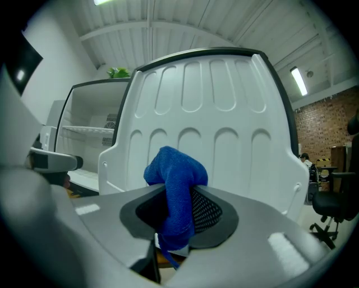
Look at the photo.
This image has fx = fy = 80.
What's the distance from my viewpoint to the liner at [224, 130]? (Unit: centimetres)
The liner at [224, 130] sits about 12.8 centimetres away.
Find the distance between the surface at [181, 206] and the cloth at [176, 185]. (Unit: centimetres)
About 2.4 centimetres.
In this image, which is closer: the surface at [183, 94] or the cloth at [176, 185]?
The cloth at [176, 185] sits closer.
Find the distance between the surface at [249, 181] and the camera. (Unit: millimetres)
It's about 104 millimetres away.
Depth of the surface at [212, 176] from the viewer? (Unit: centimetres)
Its depth is about 12.3 centimetres.
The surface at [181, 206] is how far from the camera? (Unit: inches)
Roughly 3.1 inches.
